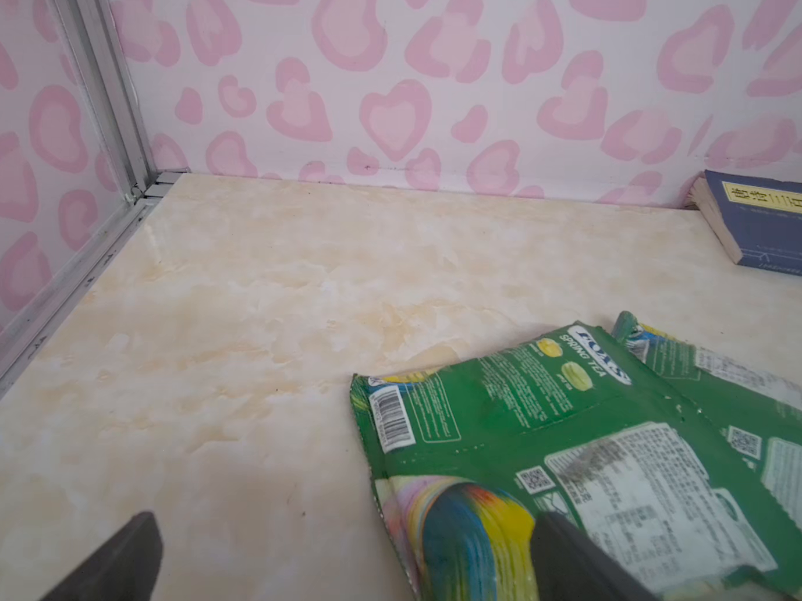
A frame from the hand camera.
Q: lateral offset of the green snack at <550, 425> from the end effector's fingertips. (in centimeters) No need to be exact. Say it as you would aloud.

Right ten centimetres.

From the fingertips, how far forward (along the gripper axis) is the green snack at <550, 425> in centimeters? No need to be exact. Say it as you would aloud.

Nine centimetres.

